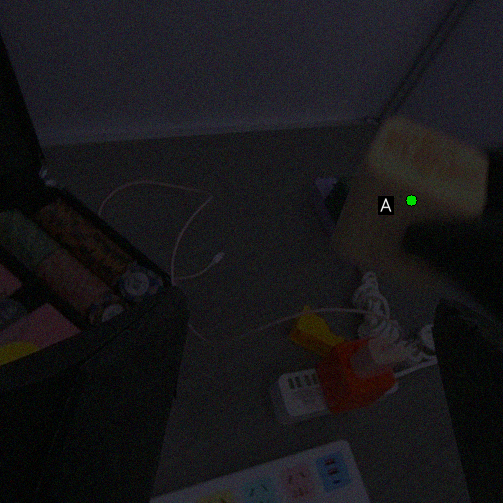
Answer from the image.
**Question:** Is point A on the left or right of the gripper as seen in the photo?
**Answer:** right

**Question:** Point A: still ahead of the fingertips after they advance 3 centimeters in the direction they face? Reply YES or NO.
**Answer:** YES

